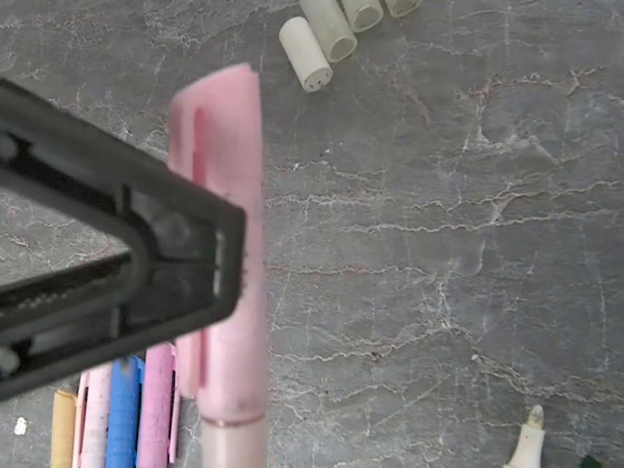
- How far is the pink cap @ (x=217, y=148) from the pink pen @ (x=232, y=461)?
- approx. 5.0 centimetres
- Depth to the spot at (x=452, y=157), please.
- approx. 22.7 centimetres
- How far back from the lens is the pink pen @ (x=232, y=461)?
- approx. 8.3 centimetres
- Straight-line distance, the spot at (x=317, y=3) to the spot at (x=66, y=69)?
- approx. 16.0 centimetres
